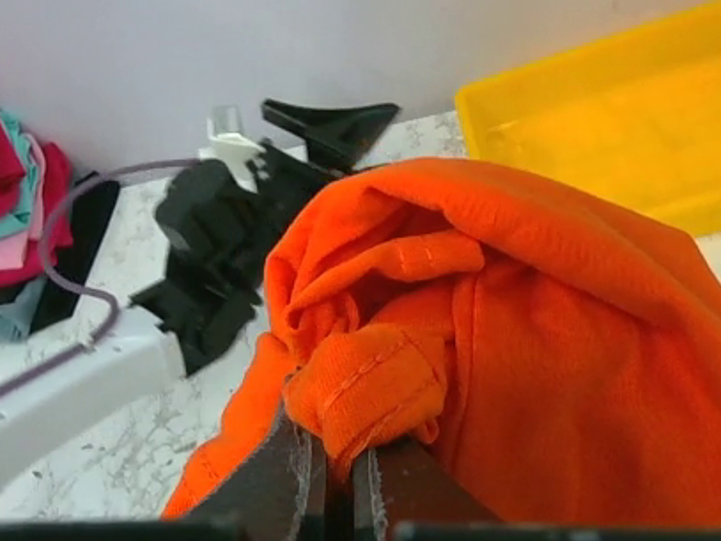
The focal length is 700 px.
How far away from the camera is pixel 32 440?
0.48m

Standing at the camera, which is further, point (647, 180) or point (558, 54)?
point (558, 54)

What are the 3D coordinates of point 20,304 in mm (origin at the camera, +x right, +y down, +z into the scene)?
(-417, 41, 838)

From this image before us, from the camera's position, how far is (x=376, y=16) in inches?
29.45

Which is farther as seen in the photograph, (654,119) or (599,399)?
(654,119)

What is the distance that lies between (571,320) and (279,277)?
6.7cm

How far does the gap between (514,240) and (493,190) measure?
0.01 m

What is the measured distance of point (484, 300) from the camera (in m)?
0.14

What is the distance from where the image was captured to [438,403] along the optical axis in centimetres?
11.1

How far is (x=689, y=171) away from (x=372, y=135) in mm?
310

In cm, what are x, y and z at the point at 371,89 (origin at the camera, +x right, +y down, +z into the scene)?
(1.3, -21.3, 82.6)

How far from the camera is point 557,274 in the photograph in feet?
0.48

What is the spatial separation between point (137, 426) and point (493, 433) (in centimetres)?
65.0

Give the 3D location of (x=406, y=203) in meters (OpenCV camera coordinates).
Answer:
(0.010, -0.015, 0.154)

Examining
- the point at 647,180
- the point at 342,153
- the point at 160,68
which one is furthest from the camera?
the point at 160,68

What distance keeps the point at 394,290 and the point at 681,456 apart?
0.07 meters

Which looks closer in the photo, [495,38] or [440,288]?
[440,288]

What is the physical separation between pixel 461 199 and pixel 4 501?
751 mm

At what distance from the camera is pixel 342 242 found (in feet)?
0.50

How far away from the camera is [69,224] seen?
914 mm

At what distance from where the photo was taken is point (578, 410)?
0.14m

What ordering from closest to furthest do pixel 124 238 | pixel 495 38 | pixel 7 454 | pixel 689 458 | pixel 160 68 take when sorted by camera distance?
pixel 689 458 → pixel 7 454 → pixel 495 38 → pixel 160 68 → pixel 124 238

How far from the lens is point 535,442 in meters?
0.14
